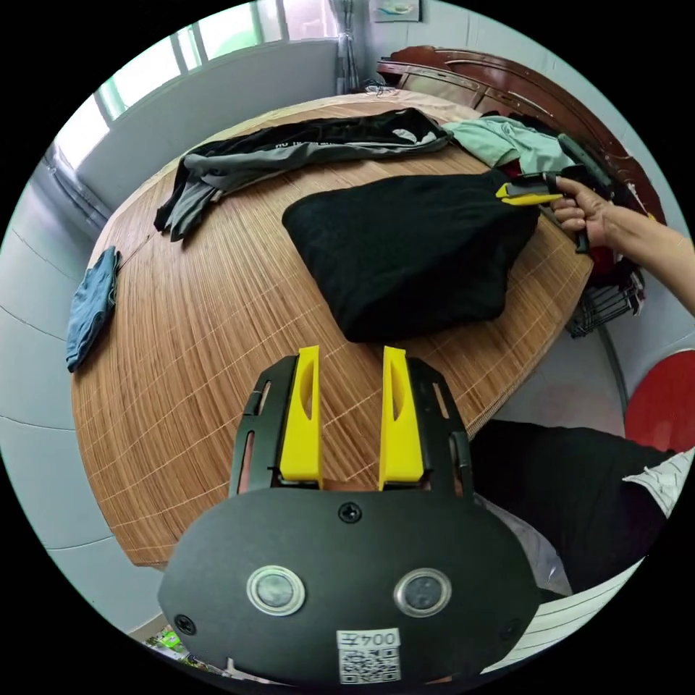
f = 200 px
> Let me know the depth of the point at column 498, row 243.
~264 mm
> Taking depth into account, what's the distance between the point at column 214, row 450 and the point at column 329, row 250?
~341 mm
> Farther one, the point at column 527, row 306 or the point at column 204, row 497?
the point at column 527, row 306
